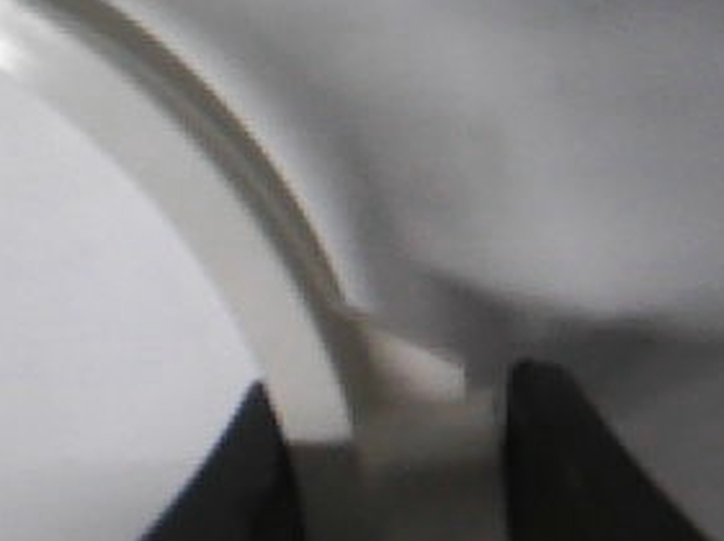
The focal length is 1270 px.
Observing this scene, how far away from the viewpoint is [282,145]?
135 mm

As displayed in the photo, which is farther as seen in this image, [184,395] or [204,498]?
[184,395]

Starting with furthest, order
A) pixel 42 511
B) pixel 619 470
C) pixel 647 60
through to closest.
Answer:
pixel 42 511, pixel 647 60, pixel 619 470

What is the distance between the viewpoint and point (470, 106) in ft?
0.431

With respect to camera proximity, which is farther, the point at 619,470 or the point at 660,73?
the point at 660,73

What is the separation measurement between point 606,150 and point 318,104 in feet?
0.101

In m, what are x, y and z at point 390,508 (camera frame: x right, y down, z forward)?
(0.002, 0.018, 0.099)

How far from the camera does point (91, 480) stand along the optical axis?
0.147 m

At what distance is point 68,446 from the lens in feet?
0.481

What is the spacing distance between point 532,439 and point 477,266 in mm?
38

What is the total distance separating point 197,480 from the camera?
0.094m

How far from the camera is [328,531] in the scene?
8.8 centimetres

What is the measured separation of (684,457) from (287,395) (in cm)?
5.6

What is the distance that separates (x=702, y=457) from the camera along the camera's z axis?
0.445ft

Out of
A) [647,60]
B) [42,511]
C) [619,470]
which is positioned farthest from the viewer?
[42,511]

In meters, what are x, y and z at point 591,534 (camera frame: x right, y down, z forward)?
(0.015, 0.017, 0.085)

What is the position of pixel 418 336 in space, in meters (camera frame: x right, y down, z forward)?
(0.006, 0.007, 0.137)

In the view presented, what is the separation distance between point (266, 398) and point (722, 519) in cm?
5.9

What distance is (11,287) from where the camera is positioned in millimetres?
144

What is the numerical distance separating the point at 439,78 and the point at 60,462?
0.200ft

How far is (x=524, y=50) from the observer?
0.129 meters

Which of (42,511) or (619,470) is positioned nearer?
(619,470)
